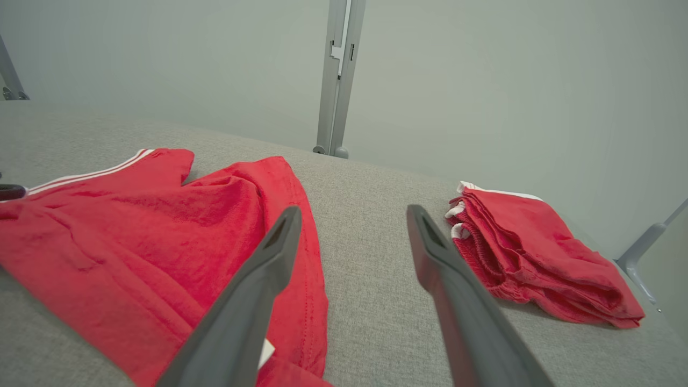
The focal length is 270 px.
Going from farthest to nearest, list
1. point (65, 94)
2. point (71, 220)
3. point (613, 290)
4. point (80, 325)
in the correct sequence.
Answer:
point (65, 94)
point (613, 290)
point (71, 220)
point (80, 325)

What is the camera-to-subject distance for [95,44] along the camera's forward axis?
68.7 cm

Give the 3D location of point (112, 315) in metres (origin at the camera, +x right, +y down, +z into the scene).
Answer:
(-0.127, 0.068, 0.140)

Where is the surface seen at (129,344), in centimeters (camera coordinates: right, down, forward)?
(-11.7, 8.4, 13.9)

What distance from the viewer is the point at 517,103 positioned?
0.63 meters

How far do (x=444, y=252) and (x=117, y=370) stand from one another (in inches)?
7.57

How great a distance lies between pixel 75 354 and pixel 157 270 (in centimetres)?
6.6

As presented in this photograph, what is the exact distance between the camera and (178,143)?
36.7 centimetres

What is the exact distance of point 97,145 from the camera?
0.33 meters

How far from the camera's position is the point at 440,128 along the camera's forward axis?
0.69 meters

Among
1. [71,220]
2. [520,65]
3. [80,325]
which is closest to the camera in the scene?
[80,325]

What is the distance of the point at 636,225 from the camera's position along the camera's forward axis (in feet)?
2.42

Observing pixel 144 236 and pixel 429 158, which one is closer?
pixel 144 236

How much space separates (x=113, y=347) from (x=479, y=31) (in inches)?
29.33

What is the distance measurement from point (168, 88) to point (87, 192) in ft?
2.17

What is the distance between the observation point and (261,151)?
15.65 inches

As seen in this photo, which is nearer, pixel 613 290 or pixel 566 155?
pixel 613 290

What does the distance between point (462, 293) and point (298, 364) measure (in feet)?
0.39

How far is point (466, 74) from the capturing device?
61.4 cm

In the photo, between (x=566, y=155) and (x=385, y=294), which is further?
(x=566, y=155)

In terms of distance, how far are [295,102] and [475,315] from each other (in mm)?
708

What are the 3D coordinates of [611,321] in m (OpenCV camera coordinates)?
(0.234, 0.113, 0.218)

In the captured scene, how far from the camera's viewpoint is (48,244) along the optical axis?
153 mm
